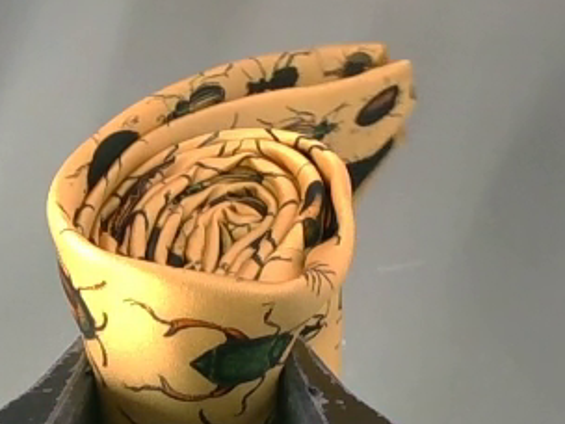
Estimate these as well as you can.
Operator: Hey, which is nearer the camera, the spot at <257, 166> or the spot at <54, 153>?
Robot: spot at <257, 166>
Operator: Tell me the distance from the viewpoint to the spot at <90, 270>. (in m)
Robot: 0.107
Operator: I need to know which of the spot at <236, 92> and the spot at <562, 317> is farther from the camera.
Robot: spot at <562, 317>
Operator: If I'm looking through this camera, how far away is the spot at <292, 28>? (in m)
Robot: 0.422
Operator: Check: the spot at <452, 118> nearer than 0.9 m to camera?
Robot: Yes.
